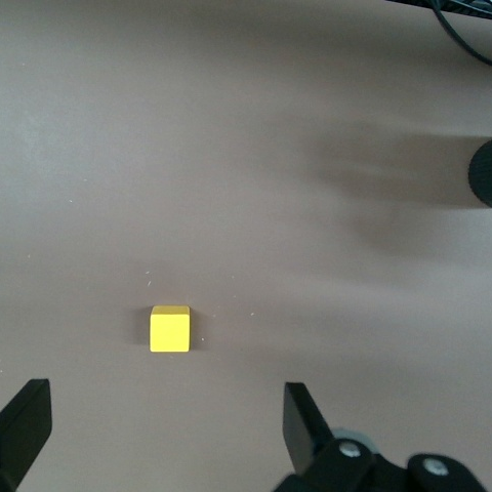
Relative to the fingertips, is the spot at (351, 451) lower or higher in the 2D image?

The spot at (351, 451) is lower in the 2D image.

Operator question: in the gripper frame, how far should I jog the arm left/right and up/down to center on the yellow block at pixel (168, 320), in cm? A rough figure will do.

Move 2 centimeters left and 7 centimeters down.

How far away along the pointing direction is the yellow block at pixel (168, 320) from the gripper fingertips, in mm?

It's 337 millimeters.

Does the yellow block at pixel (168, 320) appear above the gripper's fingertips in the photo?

Yes.

